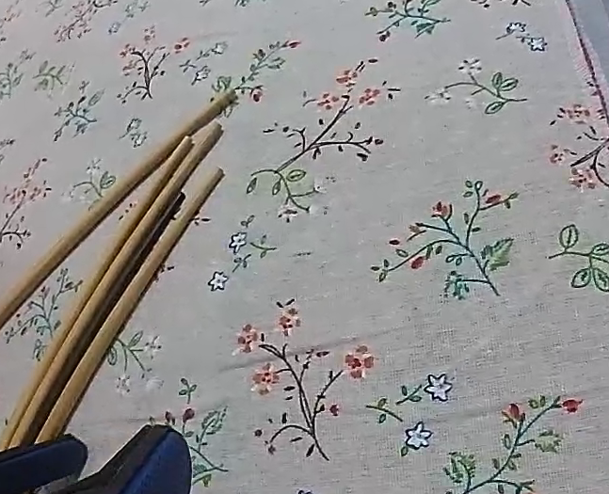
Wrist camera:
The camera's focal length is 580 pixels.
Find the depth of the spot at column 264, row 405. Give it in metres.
approximately 0.206 metres
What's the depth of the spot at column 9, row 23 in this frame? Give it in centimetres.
approximately 41.7 centimetres
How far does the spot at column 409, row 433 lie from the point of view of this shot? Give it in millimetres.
approximately 182 millimetres
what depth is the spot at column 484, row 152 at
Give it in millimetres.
approximately 214 millimetres
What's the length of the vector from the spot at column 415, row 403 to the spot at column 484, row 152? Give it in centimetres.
approximately 9.9 centimetres
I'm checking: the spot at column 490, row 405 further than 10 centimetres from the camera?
yes
